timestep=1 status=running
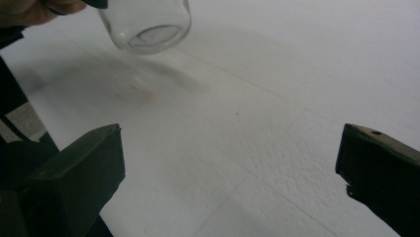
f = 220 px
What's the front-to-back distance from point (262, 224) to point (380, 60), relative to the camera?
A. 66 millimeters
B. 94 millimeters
B. 94 millimeters
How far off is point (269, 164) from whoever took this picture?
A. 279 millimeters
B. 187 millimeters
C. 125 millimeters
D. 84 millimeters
B. 187 millimeters
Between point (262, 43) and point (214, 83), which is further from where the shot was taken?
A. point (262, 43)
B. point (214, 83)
A. point (262, 43)
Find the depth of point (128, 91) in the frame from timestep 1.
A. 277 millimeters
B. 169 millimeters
A. 277 millimeters
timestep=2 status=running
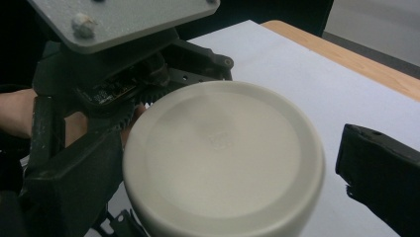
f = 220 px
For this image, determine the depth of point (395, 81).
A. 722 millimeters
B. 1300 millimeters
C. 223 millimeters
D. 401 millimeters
D. 401 millimeters
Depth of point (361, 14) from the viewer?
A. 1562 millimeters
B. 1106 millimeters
A. 1562 millimeters
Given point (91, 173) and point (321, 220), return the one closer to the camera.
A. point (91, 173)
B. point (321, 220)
A. point (91, 173)
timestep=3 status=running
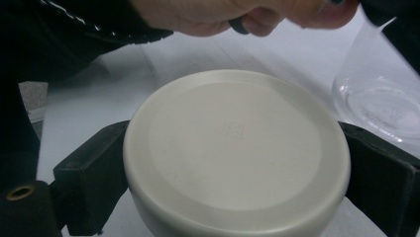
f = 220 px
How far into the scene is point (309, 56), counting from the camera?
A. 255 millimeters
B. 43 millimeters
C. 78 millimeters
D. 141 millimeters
A. 255 millimeters
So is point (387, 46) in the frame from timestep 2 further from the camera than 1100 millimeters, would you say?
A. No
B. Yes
B. Yes
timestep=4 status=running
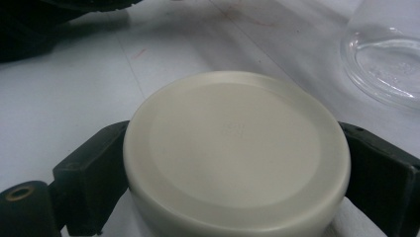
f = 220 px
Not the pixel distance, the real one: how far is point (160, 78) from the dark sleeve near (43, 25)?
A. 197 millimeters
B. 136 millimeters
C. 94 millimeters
C. 94 millimeters
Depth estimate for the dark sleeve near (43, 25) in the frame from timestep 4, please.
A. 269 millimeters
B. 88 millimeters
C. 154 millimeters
C. 154 millimeters
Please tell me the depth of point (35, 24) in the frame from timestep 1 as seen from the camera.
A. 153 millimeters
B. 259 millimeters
B. 259 millimeters
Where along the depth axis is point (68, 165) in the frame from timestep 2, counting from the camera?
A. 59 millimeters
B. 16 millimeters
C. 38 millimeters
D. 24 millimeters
A. 59 millimeters
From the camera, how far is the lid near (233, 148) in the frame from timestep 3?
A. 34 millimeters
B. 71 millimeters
B. 71 millimeters
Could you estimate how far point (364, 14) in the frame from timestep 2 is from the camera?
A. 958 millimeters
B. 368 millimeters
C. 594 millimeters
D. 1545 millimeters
D. 1545 millimeters
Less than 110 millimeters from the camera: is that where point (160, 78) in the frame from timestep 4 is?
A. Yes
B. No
B. No
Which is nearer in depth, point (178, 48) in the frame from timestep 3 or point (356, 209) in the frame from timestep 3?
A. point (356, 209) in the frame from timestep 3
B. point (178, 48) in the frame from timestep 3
A. point (356, 209) in the frame from timestep 3
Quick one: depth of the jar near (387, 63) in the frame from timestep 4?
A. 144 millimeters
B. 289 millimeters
A. 144 millimeters
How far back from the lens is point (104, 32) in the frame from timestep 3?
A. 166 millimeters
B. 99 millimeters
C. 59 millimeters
A. 166 millimeters
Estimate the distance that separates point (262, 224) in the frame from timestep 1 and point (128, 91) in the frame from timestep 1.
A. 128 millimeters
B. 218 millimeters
B. 218 millimeters
